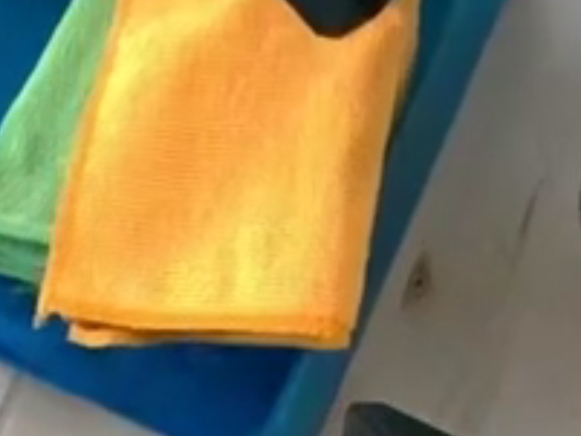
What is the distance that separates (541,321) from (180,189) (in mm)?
129

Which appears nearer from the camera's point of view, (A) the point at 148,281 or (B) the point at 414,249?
(A) the point at 148,281

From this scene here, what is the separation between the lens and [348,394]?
1.088ft

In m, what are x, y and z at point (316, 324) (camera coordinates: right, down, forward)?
(0.006, 0.029, 0.259)

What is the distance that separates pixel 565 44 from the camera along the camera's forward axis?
14.79 inches

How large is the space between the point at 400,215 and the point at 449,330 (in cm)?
4.3

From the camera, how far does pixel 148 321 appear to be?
27.0 centimetres

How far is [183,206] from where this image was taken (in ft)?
0.927

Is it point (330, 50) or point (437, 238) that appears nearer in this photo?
point (330, 50)

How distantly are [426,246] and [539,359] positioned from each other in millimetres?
54

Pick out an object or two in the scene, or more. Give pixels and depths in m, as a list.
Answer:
- orange towel [235, 128]: 0.296 m
- lime green towel [39, 128]: 0.338 m

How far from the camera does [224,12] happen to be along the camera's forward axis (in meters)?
0.316

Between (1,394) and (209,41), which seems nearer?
(209,41)

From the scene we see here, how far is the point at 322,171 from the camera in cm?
28.1

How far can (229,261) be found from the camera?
272 millimetres

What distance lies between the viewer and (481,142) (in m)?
0.365

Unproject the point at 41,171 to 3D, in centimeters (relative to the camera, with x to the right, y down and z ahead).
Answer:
(-8.9, -1.7, 32.8)

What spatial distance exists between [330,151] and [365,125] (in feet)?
0.042
